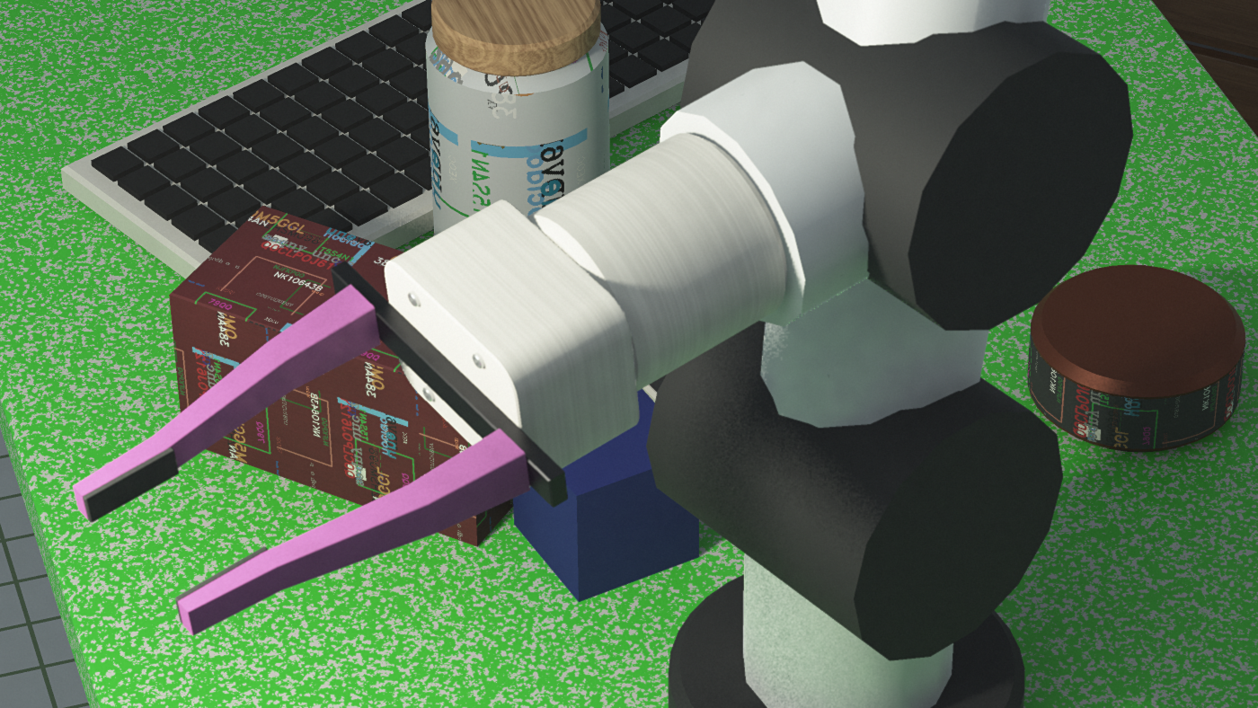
<question>Find the depth of the can near (1136, 358). Tell me briefly.</question>
<answer>Looking through the camera, the can near (1136, 358) is about 161 cm away.</answer>
<question>Please report the distance between the lens and the jar near (515, 103). Tell me briefly.</question>
<answer>The jar near (515, 103) appears at a camera distance of 163 cm.</answer>
<question>Based on this photo, what's the distance between the jar near (515, 103) and the spot at (473, 168)? Tell me briefly.</question>
<answer>Measured in 3D, the distance from the jar near (515, 103) to the spot at (473, 168) is 4 cm.</answer>
